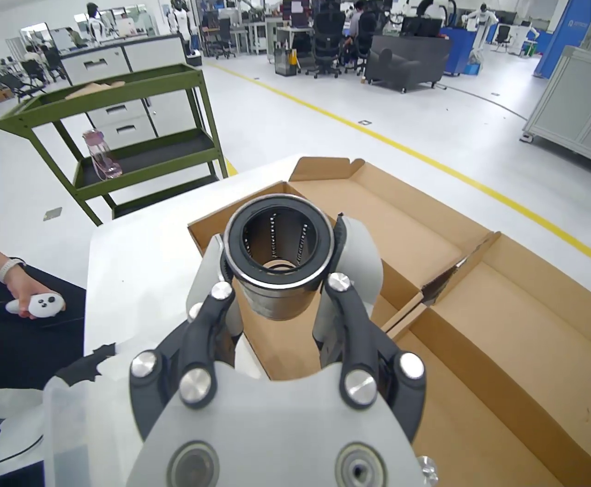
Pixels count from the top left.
[request] At what distance from the camera does the green cart located at (153, 150) appear?
a: 1.144 meters
b: 0.602 meters
[reply] a
[request] Estimate the distance from the camera to the surface at (503, 394).
a: 0.650 meters
b: 0.370 meters
c: 0.120 meters
d: 0.210 meters
[reply] d
[request] Let me know the depth of the surface at (53, 328).
a: 0.523 meters
b: 0.751 meters
[reply] a
[request] camera to the surface at (68, 97) distance pls
a: 0.471 meters
b: 0.692 meters
[reply] b
[request] For this image, is the camera closer to the surface at (366, 369) or not, when compared with the surface at (220, 203)?
a: Yes
b: No
[reply] a
[request] Depth of the surface at (322, 20) from the viewer?
a: 13.198 meters
b: 3.170 meters
c: 6.469 meters
d: 26.928 meters
[reply] b
[request] Depth of the surface at (407, 23) from the viewer?
a: 4.558 meters
b: 8.078 meters
c: 2.572 meters
d: 1.451 meters
[reply] c
